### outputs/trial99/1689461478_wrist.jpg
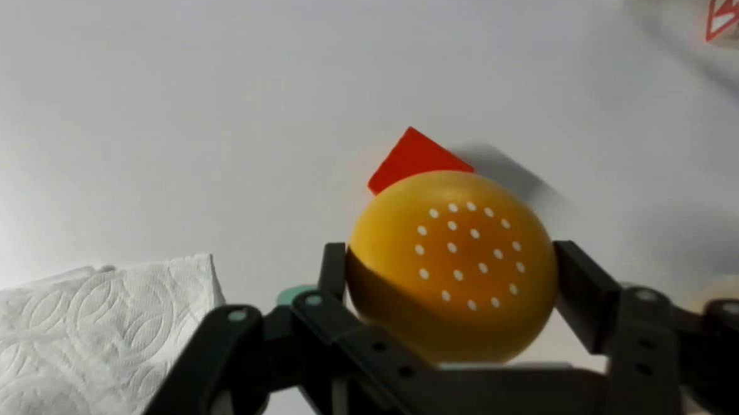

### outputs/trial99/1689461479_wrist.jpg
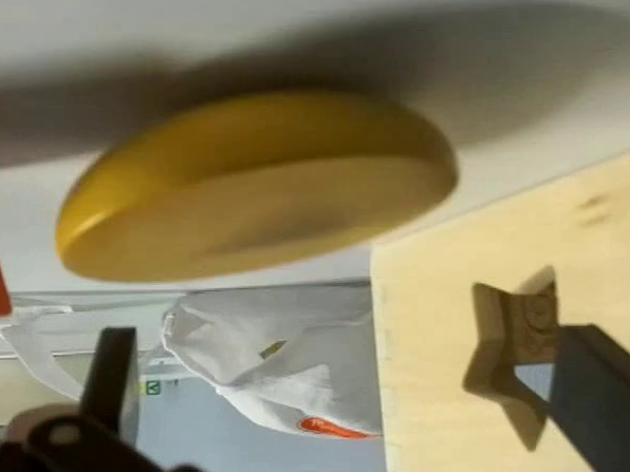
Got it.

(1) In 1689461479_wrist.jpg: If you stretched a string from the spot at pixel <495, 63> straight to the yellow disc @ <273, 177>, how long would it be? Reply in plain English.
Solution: The distance separating the spot at pixel <495, 63> and the yellow disc @ <273, 177> is roughly 4.3 centimetres.
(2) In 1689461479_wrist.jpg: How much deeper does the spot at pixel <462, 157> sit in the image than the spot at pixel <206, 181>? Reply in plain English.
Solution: Behind the spot at pixel <206, 181>, at a greater camera distance, sits the spot at pixel <462, 157>, by 7.3 centimetres.
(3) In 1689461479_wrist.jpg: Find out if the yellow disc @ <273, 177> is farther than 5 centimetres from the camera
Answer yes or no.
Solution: yes
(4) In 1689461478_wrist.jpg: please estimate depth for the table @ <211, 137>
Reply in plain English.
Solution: Looking through the camera, the table @ <211, 137> is about 28.1 centimetres away.
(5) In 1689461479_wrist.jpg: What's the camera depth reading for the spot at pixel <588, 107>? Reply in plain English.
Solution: By my estimate, the spot at pixel <588, 107> is 15.9 centimetres from the camera.
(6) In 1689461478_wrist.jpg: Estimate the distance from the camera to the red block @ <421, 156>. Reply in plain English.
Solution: The red block @ <421, 156> has a depth from the camera of 24.1 centimetres.
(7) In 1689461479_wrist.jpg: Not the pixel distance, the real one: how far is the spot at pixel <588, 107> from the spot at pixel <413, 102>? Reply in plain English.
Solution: Measured point to point, the spot at pixel <588, 107> and the spot at pixel <413, 102> are 3.7 centimetres apart.
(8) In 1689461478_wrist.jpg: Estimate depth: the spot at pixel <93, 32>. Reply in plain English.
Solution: The spot at pixel <93, 32> sits 29.3 centimetres from the camera.
